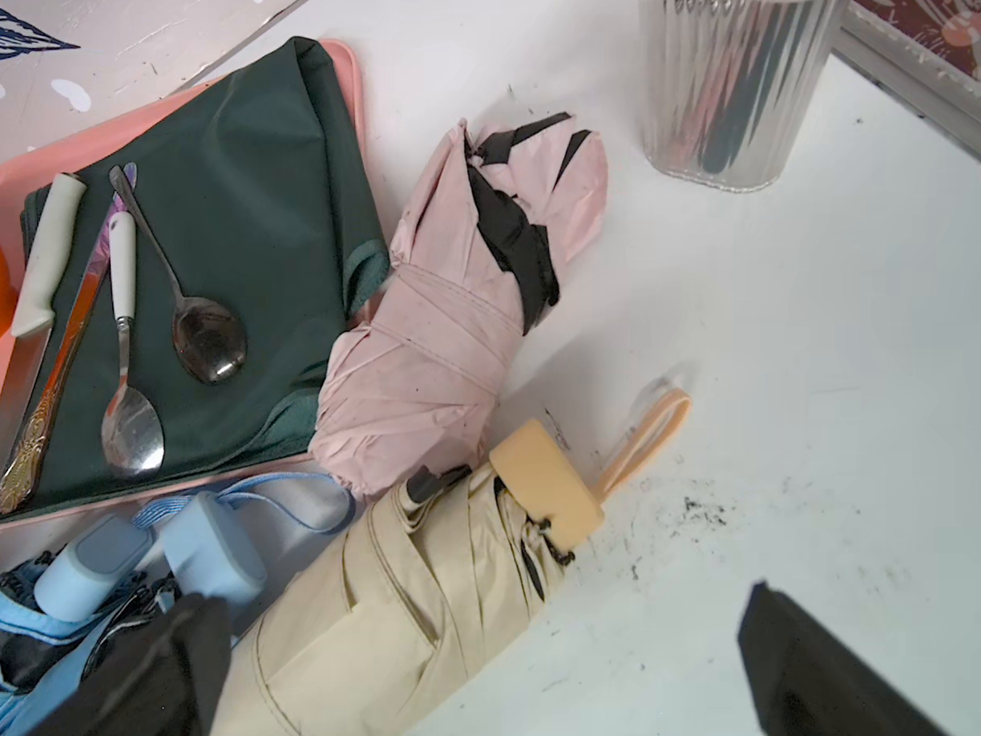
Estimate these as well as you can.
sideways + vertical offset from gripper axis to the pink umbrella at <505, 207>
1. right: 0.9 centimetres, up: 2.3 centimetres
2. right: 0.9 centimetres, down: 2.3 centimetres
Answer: 1
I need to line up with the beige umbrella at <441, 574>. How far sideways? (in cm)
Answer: Left: 1.4 centimetres.
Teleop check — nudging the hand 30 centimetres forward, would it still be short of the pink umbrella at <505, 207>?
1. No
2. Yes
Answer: 1
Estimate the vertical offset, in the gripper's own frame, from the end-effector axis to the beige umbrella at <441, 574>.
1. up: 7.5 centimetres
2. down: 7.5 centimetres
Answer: 2
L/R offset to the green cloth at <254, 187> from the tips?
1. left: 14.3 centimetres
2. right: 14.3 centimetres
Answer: 1
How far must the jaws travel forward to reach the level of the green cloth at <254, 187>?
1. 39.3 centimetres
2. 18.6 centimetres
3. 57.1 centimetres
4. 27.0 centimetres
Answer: 4
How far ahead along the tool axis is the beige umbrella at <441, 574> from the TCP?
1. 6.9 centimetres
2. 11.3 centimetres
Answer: 1
